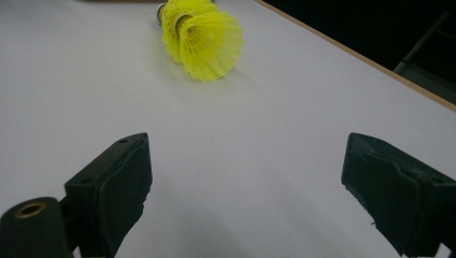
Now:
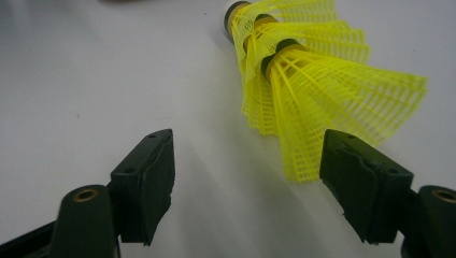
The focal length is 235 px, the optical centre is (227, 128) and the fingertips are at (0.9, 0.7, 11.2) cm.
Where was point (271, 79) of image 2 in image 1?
[180, 32]
